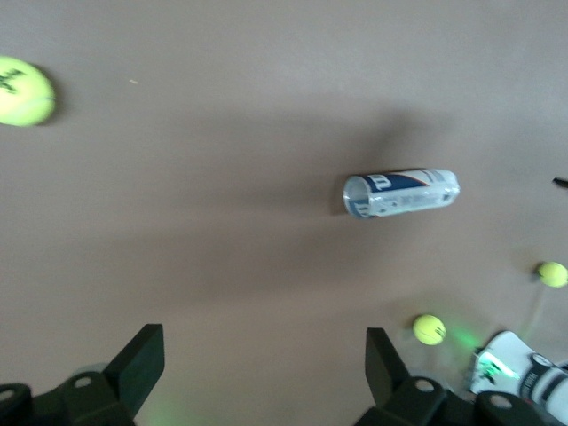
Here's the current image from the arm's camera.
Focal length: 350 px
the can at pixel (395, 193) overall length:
22cm.
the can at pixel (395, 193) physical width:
7cm.
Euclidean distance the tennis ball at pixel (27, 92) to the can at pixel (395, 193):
51cm.
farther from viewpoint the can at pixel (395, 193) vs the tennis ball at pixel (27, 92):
The can.
